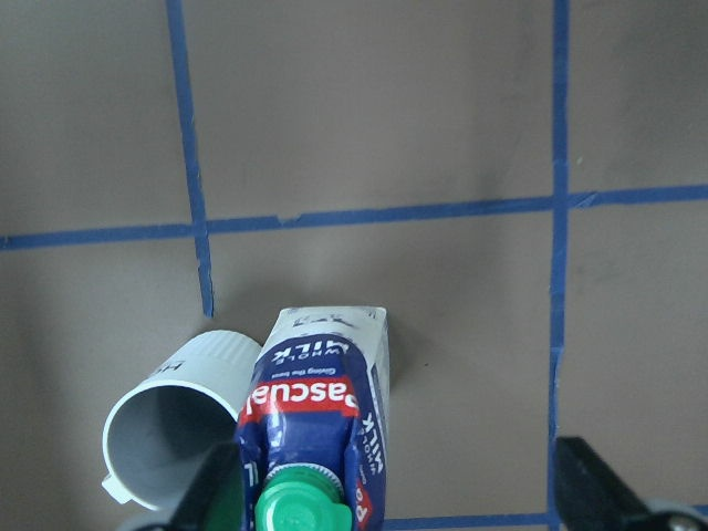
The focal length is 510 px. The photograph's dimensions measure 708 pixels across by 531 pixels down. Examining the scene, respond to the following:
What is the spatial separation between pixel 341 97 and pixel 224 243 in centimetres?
12.7

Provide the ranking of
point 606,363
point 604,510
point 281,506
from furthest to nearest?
point 606,363 > point 281,506 > point 604,510

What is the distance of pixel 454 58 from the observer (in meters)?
0.33

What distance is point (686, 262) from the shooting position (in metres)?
0.35

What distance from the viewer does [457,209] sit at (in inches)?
13.60

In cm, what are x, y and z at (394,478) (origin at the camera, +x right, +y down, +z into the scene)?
(2.5, 16.4, 38.7)

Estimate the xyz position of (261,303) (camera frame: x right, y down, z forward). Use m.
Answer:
(-0.070, 0.030, 0.363)

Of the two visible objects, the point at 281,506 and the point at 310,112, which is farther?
the point at 310,112

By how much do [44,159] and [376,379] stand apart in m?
0.27

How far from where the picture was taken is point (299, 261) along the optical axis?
0.36 meters

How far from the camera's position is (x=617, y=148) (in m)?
0.33

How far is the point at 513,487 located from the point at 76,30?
442mm

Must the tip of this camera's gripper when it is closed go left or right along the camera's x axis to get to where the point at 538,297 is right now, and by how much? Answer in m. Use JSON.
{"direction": "right", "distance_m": 0.113}

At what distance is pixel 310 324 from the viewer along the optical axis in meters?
0.27

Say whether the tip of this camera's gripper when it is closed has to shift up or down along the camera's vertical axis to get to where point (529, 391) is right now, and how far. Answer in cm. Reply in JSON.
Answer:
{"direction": "down", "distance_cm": 3.3}

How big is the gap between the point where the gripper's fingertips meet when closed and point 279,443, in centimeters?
5.2

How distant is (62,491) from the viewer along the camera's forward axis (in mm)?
399

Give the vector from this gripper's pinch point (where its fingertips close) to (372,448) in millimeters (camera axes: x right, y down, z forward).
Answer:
(-6, 18, 53)

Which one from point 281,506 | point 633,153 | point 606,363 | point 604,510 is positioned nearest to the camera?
point 604,510

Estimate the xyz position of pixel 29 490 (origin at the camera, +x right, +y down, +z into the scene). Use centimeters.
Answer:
(-26.2, 18.1, 40.0)

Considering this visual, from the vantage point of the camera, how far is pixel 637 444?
375 mm

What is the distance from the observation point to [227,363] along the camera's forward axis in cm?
31.3

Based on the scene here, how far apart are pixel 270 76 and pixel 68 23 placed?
0.444ft

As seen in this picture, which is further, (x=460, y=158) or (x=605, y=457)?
(x=605, y=457)

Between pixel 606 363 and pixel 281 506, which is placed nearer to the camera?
pixel 281 506

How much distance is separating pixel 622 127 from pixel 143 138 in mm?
316

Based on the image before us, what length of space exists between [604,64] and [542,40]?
0.140 feet
